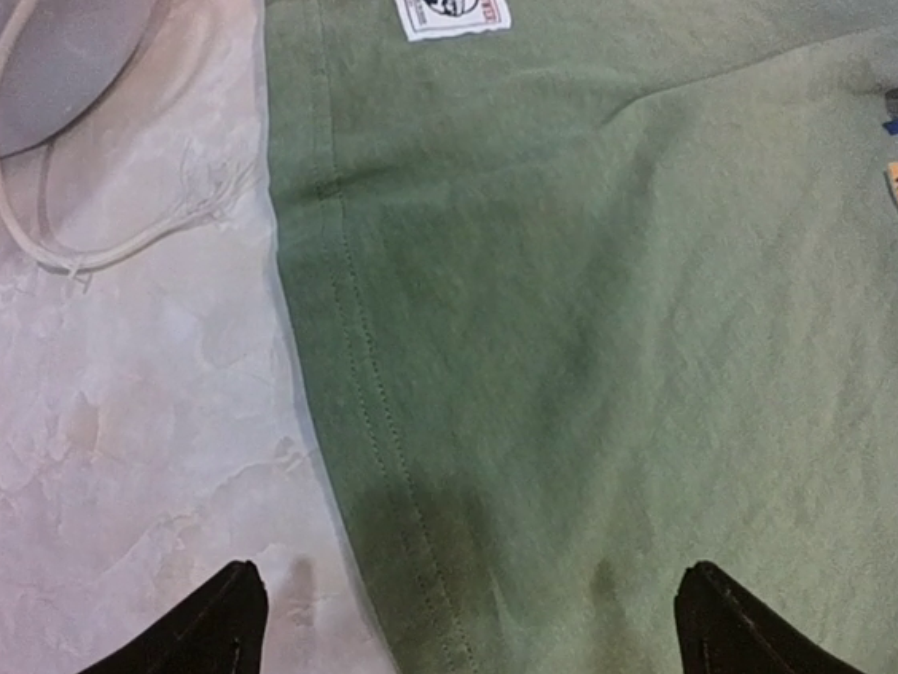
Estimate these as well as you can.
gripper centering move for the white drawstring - Left: 9.8 centimeters, then up: 5.0 centimeters.
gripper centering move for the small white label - Left: 1.1 centimeters, then up: 12.1 centimeters.
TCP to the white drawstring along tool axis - 10.6 centimeters.
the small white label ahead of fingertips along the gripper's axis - 16.1 centimeters.
